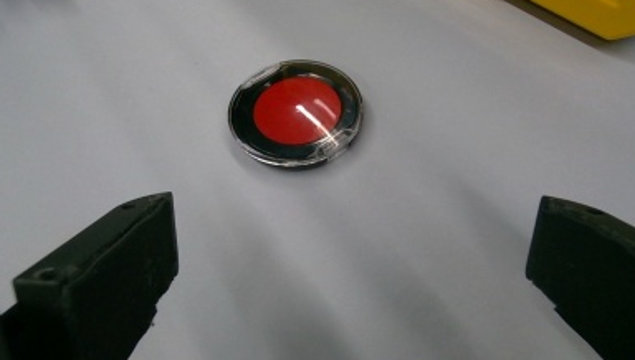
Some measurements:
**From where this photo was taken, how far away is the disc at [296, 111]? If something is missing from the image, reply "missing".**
About 16.6 cm

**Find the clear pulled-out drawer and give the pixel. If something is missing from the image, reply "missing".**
missing

